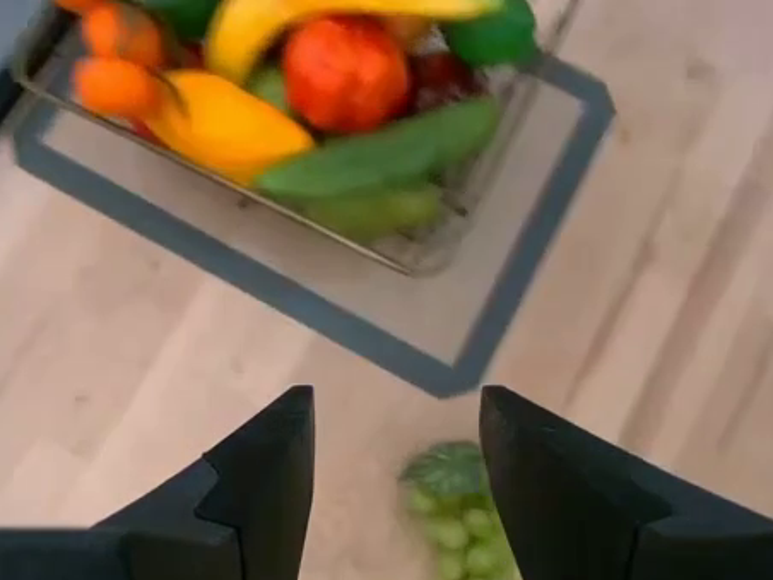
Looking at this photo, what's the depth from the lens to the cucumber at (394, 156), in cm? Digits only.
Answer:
33.1
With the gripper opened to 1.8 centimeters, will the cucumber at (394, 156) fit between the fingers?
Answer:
no
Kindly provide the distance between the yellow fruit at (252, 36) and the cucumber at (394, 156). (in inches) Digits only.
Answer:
4.6
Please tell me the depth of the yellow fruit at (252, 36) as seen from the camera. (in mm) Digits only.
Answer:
341
